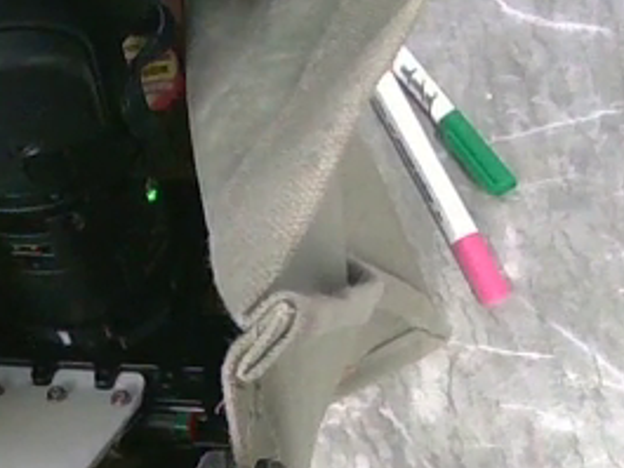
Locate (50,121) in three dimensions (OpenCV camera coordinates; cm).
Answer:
(-4.7, -2.0, 16.6)

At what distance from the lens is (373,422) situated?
0.402m

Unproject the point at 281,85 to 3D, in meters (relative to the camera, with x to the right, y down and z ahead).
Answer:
(-0.006, -0.027, 0.177)

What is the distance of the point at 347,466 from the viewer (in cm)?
40.1

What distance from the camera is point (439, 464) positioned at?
39.3 centimetres

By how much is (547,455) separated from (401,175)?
5.35 inches

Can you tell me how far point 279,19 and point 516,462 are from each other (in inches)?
10.37

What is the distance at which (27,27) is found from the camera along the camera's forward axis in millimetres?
152

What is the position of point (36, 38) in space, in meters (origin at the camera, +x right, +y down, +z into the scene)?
(-0.045, -0.031, 0.152)

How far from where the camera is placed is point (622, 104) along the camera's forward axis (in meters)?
0.402

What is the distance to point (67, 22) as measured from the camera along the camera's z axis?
0.157 m

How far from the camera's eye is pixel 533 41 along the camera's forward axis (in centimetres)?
41.4

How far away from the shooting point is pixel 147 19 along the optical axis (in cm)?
18.6

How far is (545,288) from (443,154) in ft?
0.237

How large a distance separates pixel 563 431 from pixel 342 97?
0.262 metres

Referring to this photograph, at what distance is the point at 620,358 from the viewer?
386mm
